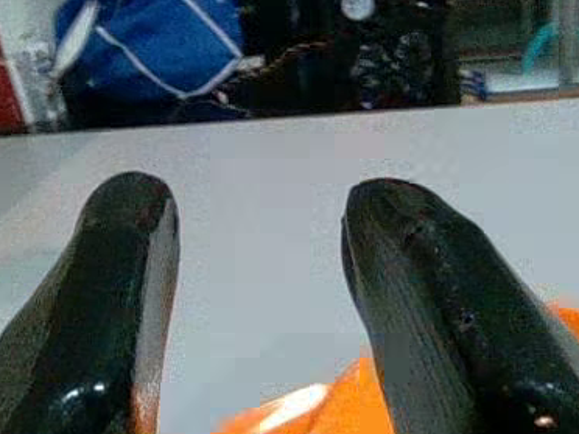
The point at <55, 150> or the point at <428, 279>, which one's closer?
the point at <428, 279>
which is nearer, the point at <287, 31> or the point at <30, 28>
the point at <30, 28>
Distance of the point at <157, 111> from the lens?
0.876 metres
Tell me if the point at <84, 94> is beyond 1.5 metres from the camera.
no
